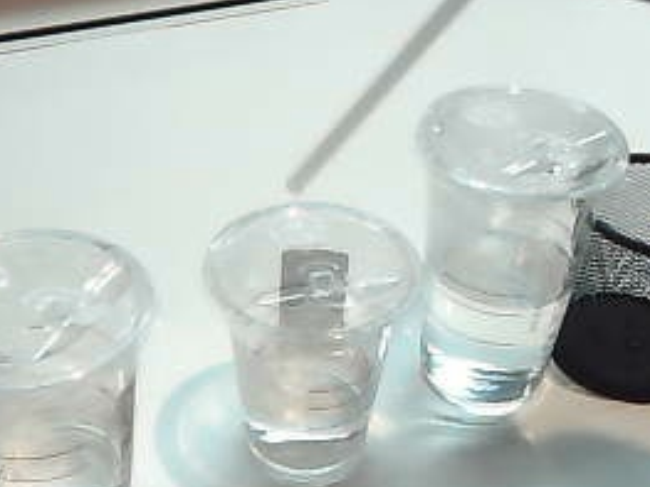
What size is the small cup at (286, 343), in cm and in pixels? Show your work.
Real size ≈ 11.9 cm
Edges: (252, 447), (332, 206)
Size in the image = √((332 − 252)² + (447 − 206)²) = 254 px
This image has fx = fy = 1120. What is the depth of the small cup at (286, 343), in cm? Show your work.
Distance = focal length × real size / size in the image = 1120 × 11.9 / 254 = 52.5 cm
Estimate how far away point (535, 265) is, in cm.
50.6
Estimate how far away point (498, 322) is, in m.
0.53
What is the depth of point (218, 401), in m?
0.57
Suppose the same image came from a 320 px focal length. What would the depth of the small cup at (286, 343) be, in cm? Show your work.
Distance = focal length × real size / size in the image = 320 × 11.9 / 254 = 15.0 cm
